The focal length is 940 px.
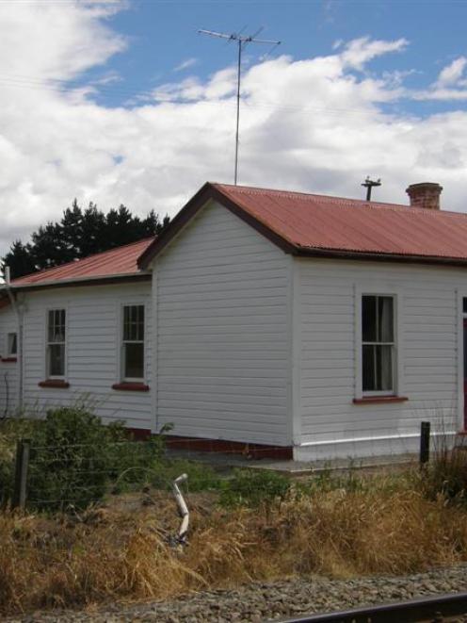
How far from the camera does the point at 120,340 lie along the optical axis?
59.7ft

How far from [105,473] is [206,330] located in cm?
601

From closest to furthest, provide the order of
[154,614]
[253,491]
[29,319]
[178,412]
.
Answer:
[154,614] < [253,491] < [178,412] < [29,319]

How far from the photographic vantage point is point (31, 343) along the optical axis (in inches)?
813

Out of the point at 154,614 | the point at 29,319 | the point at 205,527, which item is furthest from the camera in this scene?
the point at 29,319

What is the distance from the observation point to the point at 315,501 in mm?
9148

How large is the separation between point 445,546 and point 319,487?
1.65m

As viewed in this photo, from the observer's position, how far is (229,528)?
332 inches

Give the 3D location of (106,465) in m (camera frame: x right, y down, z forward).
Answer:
(-1.37, 1.66, 10.20)

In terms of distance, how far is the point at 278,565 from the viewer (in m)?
8.19

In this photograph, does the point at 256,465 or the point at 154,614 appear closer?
the point at 154,614

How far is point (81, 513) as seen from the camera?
9.41 metres

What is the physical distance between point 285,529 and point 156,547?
4.58ft

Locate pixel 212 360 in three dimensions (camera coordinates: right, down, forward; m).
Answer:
(-0.35, 0.81, 15.65)

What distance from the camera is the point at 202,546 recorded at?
26.5 feet

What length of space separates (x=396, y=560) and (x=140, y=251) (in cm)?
1339

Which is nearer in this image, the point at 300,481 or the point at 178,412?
the point at 300,481

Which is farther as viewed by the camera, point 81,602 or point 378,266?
point 378,266

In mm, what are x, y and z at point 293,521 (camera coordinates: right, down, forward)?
(552, 1940, 8703)

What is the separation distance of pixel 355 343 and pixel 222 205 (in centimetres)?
316

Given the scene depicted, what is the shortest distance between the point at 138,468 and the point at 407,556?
341 cm

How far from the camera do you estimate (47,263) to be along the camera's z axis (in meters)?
40.7

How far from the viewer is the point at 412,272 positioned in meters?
15.8
